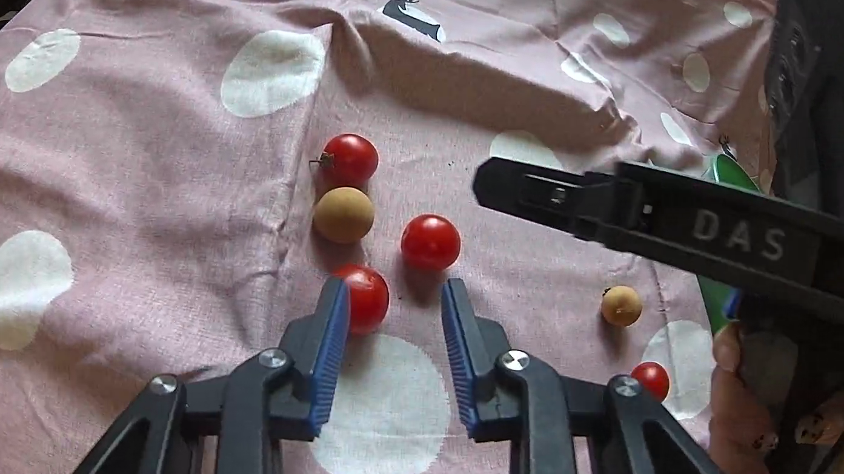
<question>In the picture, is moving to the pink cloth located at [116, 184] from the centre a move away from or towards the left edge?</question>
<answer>towards</answer>
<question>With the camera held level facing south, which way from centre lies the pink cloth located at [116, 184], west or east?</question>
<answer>east</answer>
